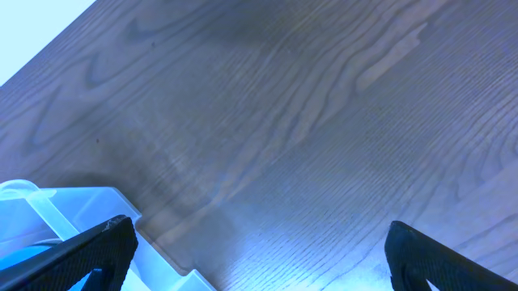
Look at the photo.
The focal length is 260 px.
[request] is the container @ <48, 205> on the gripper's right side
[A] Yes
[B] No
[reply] B
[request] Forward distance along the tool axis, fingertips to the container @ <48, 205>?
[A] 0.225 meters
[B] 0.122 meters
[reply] B
